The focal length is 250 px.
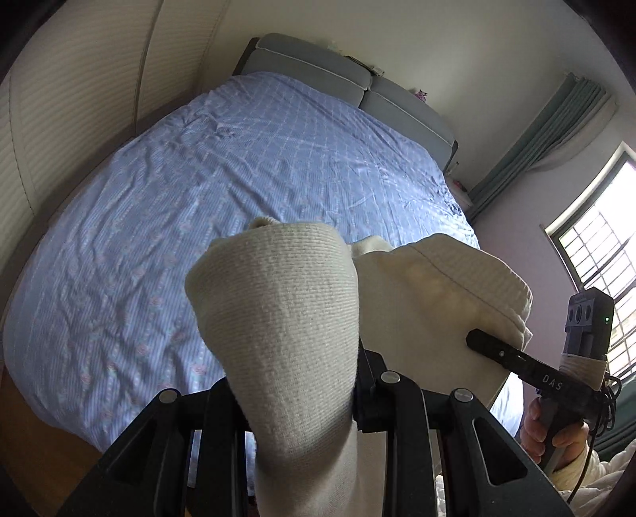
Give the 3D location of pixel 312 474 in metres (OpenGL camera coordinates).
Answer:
(-0.001, -0.072, -0.063)

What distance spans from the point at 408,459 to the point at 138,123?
1.823 metres

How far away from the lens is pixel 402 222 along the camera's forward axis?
0.827m

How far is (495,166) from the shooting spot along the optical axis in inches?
72.98

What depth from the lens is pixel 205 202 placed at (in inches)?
19.61

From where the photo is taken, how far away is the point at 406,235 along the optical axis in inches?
30.96

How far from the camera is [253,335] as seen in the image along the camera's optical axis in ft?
0.204

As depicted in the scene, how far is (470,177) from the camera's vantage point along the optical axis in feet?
6.812

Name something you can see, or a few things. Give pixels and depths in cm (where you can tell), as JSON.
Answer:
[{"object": "cream knit pants", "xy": [278, 318], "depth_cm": 6.3}, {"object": "window", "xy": [596, 247]}, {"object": "green curtain", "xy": [549, 131]}]

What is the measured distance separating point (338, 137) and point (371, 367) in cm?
117.9

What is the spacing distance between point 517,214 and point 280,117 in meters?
2.105

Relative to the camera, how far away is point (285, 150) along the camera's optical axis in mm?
762

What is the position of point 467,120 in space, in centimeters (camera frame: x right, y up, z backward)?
(142.9, 139.4, -161.9)

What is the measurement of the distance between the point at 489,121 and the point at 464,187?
2.637ft

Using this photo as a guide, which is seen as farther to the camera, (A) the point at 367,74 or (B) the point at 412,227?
(A) the point at 367,74

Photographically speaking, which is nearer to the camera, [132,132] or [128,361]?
[128,361]

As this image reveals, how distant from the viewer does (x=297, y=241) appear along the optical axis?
7.2 cm

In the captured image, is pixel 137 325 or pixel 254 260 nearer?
pixel 254 260
